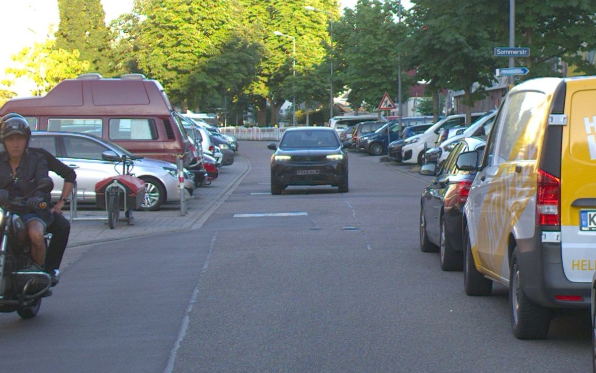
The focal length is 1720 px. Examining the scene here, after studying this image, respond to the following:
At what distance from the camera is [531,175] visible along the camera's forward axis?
40.0 feet

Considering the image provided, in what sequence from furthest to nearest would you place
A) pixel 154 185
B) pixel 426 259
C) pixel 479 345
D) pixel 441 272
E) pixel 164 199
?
pixel 164 199
pixel 154 185
pixel 426 259
pixel 441 272
pixel 479 345

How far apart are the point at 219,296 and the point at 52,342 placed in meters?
3.09

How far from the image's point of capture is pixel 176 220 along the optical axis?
92.1 ft

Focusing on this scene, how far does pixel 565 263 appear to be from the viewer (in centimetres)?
1127

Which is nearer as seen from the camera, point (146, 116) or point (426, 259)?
point (426, 259)

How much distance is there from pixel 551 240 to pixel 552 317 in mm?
580

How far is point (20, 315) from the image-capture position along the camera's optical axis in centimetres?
1344

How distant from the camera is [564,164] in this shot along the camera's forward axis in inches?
447

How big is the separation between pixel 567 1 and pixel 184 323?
2965 centimetres

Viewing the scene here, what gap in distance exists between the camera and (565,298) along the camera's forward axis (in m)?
11.2

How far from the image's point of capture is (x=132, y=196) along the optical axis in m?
26.1

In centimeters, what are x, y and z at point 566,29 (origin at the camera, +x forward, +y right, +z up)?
(4386, 687, 397)

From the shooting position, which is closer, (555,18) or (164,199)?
(164,199)

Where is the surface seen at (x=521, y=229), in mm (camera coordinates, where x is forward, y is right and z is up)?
(12575, 1633, -311)

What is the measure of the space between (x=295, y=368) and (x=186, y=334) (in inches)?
73.4

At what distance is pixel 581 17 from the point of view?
42504 mm

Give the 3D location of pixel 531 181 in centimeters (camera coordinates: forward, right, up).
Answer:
(1199, 163, 3)

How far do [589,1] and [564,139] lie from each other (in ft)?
99.5

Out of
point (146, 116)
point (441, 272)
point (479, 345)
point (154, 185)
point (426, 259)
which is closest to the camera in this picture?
point (479, 345)

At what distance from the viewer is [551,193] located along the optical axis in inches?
451

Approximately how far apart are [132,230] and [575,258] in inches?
588

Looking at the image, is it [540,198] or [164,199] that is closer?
[540,198]
